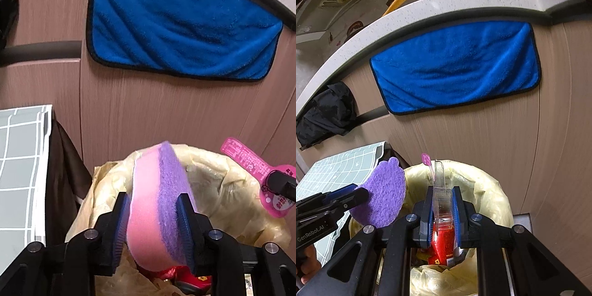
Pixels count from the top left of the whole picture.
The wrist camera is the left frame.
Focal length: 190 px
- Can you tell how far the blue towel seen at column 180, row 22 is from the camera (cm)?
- 22.8 centimetres
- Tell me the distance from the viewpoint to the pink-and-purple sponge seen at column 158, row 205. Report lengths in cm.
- 11.3 centimetres
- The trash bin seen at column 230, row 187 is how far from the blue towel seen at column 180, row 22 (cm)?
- 24.9 centimetres
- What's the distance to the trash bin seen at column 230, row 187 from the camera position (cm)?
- 25.2 centimetres
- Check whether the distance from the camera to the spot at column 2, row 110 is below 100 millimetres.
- no
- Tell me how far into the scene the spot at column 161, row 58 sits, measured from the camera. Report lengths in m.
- 0.259 metres
